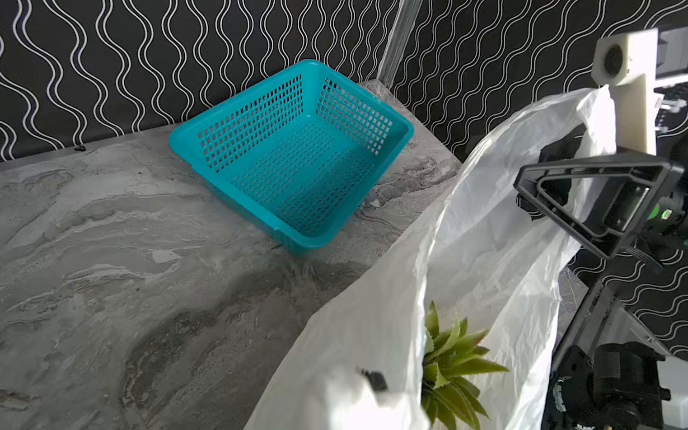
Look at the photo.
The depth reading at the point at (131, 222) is 45.9 centimetres.
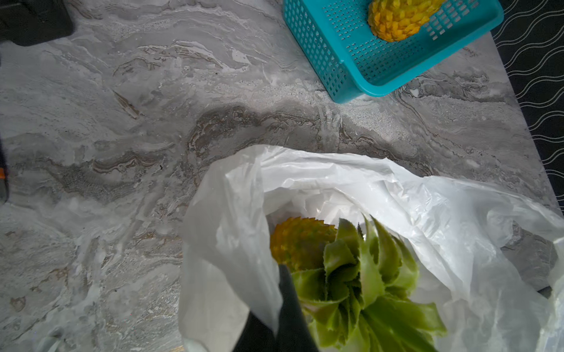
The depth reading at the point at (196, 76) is 31.1 centimetres.
